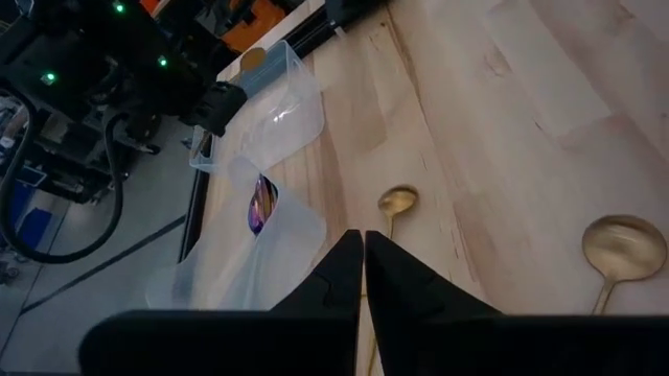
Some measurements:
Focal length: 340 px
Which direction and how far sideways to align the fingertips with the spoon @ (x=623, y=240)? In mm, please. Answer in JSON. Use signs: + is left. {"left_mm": -163}
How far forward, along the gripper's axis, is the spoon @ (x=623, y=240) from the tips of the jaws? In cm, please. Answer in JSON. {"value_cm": 8.4}
